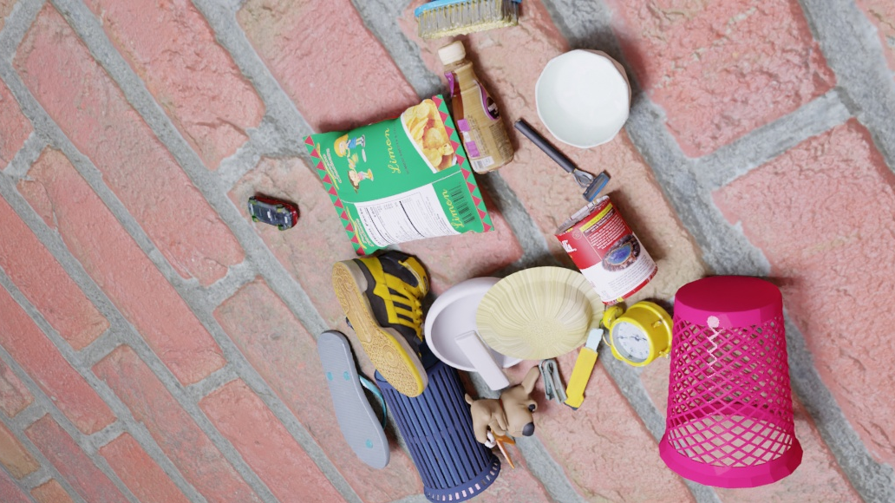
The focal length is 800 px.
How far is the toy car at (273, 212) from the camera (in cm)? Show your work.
Edge pixels: (247, 202), (297, 220)
True span ≈ 8.6 cm
Apparent span = √((297 − 247)² + (220 − 202)²) = 53 px
Depth = focal length × true span / apparent span = 800 × 8.6 / 53 = 129.8 cm
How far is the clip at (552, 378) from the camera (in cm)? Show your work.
Edge pixels: (550, 358), (559, 403)
True span ≈ 7.1 cm
Apparent span = √((559 − 550)² + (403 − 358)²) = 46 px
Depth = focal length × true span / apparent span = 800 × 7.1 / 46 = 123.5 cm
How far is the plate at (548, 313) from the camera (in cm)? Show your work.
Edge pixels: (475, 313), (601, 313)
True span ≈ 17.8 cm
Apparent span = 601 − 475 = 126 px
Depth = focal length × true span / apparent span = 800 × 17.8 / 126 = 113.0 cm
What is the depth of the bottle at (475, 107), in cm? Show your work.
Edge pixels: (451, 43), (498, 169)
True span ≈ 17.5 cm
Apparent span = √((498 − 451)² + (169 − 43)²) = 134 px
Depth = focal length × true span / apparent span = 800 × 17.5 / 134 = 104.5 cm
